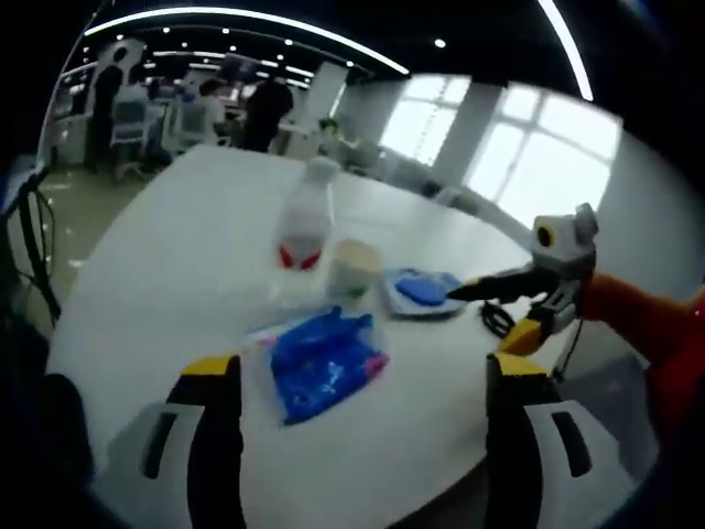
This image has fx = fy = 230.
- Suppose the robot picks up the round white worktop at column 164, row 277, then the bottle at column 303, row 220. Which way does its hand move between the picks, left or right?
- right
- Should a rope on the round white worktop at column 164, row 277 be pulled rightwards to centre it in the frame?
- yes
